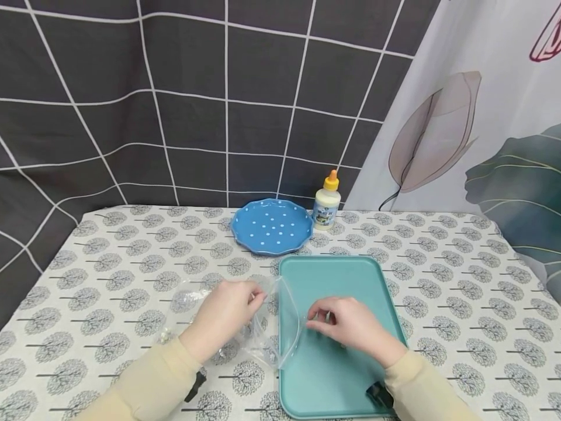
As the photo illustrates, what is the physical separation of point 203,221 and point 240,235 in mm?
105

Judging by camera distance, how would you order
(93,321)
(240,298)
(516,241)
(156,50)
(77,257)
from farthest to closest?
(516,241) → (77,257) → (93,321) → (156,50) → (240,298)

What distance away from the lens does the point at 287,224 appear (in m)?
0.67

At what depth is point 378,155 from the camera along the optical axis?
0.60 m

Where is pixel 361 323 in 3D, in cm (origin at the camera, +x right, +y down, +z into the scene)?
(11.3, 17.6, 37.9)

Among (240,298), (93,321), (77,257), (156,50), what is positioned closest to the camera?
(240,298)

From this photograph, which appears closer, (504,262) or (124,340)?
(124,340)

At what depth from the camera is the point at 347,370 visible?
433mm

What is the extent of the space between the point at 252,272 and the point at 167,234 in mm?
227

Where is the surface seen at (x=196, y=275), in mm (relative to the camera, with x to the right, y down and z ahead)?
(-168, 144, 559)

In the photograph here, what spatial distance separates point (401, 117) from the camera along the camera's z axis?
541 millimetres

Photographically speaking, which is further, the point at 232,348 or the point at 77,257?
the point at 77,257

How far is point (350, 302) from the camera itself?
40.8 cm

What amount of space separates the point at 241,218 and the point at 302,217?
151 millimetres

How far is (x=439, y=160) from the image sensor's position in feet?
1.97

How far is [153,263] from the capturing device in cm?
57.6

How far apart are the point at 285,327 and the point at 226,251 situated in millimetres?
222

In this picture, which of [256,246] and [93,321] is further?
[256,246]

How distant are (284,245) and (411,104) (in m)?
0.42

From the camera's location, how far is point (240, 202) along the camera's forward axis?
0.71 metres

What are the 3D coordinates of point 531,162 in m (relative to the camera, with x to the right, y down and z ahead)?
(0.562, -0.119, 0.589)

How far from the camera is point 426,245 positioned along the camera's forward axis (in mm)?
649

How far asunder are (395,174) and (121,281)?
0.65m
